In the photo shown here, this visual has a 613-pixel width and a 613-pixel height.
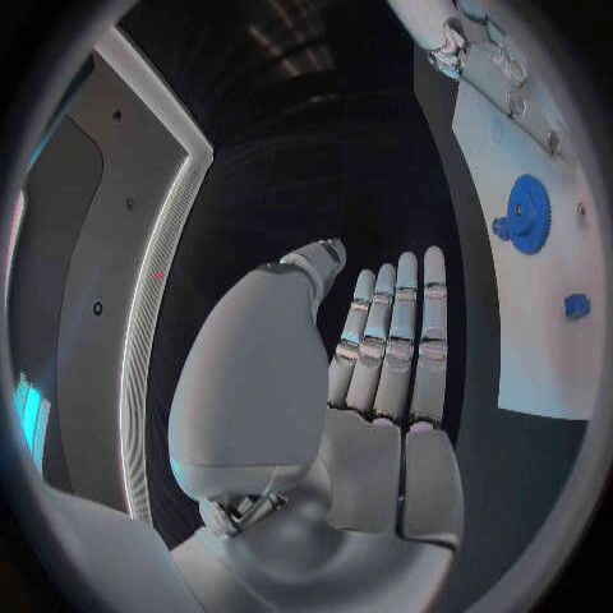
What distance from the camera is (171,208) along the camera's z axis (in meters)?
0.962

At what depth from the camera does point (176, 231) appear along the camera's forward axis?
992mm

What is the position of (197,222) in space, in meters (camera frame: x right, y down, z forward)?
(-0.733, -0.435, 0.948)

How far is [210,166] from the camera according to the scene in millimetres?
1183

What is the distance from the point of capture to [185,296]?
0.783 metres

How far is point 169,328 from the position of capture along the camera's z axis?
78.6 centimetres

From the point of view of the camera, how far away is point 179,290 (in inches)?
32.56

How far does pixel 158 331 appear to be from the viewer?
833mm

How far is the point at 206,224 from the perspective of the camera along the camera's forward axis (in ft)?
2.926

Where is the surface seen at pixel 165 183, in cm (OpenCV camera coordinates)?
(-109.2, -74.4, 91.7)

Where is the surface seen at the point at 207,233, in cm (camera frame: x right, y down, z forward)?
(-58.1, -33.2, 85.7)

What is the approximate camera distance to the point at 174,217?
38.43 inches
